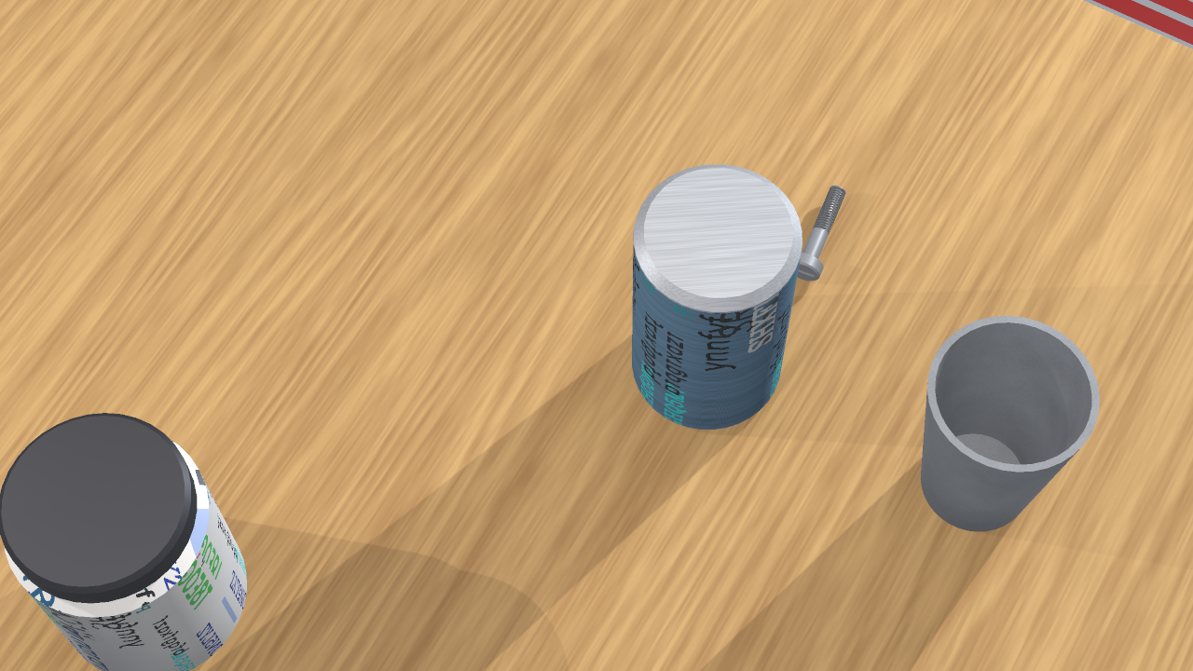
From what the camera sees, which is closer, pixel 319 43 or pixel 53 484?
pixel 53 484

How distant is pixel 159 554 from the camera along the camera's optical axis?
72.1cm

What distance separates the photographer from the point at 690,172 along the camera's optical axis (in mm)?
776

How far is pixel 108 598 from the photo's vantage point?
0.723 m

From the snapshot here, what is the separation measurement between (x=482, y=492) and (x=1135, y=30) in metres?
0.390

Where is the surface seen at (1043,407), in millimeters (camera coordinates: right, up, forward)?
(184, -30, 811)

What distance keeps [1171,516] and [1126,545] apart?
0.080ft

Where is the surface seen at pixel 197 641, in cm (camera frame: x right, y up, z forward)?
(-16.0, -12.3, 79.0)

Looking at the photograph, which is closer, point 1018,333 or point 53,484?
point 53,484

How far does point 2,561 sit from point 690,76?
1.260 feet

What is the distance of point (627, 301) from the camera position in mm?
888

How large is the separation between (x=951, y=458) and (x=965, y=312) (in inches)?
5.14

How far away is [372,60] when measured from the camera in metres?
0.947

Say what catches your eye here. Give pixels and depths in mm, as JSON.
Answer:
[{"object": "can", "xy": [712, 294], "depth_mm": 752}, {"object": "bolt", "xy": [820, 235], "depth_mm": 889}]

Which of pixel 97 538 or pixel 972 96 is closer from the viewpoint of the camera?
pixel 97 538

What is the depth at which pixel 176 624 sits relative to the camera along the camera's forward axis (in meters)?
0.764

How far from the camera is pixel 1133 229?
35.50 inches

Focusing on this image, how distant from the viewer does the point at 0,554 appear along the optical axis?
83.8cm
